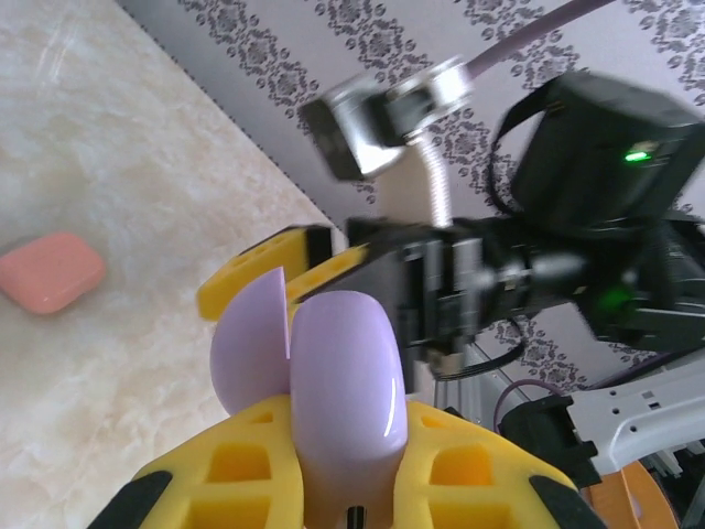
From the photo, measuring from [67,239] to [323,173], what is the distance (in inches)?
17.25

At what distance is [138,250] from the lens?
1.158 feet

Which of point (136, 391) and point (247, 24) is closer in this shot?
point (136, 391)

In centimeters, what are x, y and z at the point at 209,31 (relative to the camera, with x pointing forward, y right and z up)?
(62.2, -19.6, 34.3)

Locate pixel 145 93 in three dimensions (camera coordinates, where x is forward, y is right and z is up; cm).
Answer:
(49.0, -22.7, 20.0)

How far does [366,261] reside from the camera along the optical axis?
15.3 cm

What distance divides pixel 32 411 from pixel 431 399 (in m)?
0.426

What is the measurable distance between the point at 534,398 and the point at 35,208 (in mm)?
774

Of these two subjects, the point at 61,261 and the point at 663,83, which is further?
the point at 663,83

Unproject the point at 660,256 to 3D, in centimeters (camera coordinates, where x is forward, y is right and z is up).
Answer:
(21.6, 15.9, 0.6)

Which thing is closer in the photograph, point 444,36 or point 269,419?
point 269,419

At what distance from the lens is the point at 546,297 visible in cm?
22.4

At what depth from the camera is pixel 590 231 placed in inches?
7.86

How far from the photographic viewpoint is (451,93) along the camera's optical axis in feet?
0.580

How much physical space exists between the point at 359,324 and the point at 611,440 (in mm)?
397

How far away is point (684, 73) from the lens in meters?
0.520

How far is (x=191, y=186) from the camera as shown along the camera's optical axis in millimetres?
451

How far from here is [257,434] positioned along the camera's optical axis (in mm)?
73

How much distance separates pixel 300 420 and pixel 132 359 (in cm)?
26.9

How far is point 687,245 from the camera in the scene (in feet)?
0.790

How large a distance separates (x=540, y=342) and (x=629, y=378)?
151mm

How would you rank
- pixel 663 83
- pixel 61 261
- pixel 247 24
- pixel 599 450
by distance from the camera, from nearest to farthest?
pixel 61 261 < pixel 599 450 < pixel 663 83 < pixel 247 24

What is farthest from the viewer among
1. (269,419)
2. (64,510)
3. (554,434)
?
(554,434)
